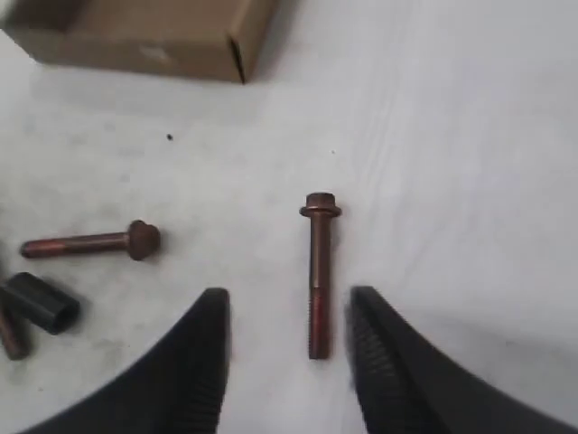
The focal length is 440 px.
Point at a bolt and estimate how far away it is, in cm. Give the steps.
Pixel: (320, 208)
Opposite edges: (320, 193), (320, 359)
Apparent span = 359 - 193 = 166 px
Physical span ≈ 7.7 cm
Distance = focal length * physical span / apparent span = 440 * 7.7 / 166 = 20.4 cm
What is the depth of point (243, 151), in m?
0.250
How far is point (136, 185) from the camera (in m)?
0.249
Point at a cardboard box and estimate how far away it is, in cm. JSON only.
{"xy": [185, 38], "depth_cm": 23.9}
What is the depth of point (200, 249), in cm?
22.8
